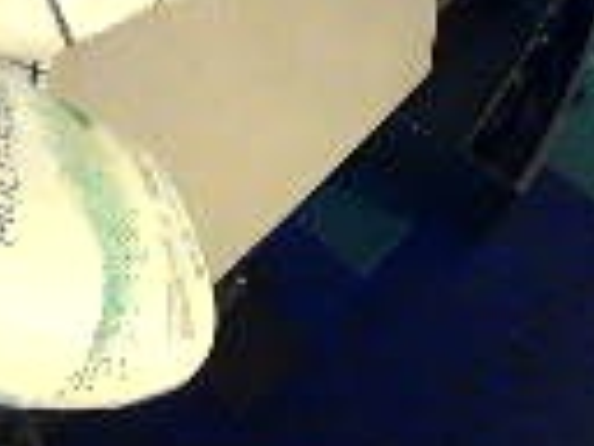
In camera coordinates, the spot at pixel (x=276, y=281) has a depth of 1554 millimeters.
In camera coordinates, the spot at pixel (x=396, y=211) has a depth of 1500 millimeters.
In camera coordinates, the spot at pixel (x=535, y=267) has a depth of 1228 millimeters.
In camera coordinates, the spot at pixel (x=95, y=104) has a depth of 229 millimeters.
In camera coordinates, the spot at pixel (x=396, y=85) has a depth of 600 millimeters.
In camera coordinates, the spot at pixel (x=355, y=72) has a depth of 475 millimeters.
